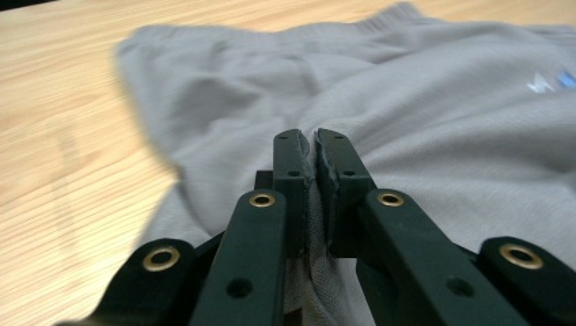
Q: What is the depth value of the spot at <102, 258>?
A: 5.5 inches
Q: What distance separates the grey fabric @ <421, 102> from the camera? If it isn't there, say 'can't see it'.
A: 7.9 inches
